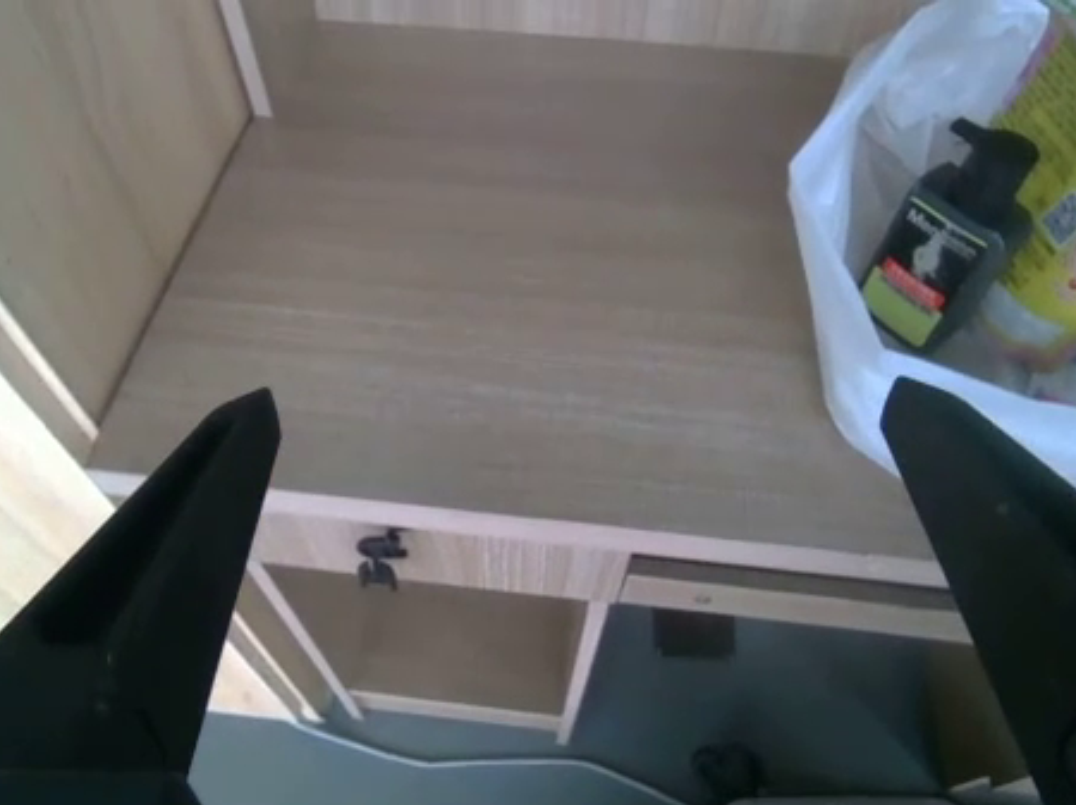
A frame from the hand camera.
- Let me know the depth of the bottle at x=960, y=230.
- 40.8 cm
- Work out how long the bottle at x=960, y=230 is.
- 12.3 cm
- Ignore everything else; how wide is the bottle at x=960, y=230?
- 6.1 cm
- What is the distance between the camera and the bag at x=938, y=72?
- 51.9 cm
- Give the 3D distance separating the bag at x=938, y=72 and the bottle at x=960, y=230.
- 18.3 cm
